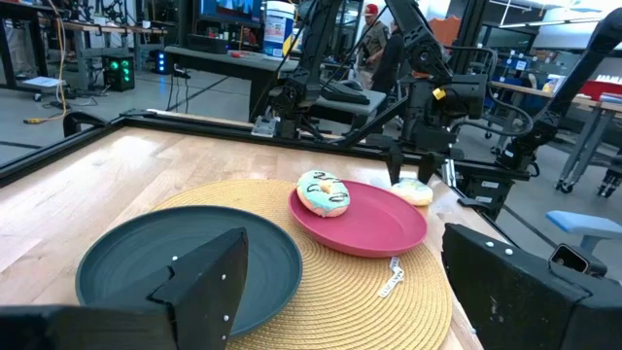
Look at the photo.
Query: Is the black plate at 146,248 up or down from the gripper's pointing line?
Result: Down
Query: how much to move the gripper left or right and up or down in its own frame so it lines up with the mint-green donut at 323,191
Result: Right: 0.2 cm; down: 11.5 cm
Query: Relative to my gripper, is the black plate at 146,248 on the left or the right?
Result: Left
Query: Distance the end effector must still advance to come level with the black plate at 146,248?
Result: 18.2 cm
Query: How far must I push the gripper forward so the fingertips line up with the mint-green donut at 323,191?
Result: 32.0 cm
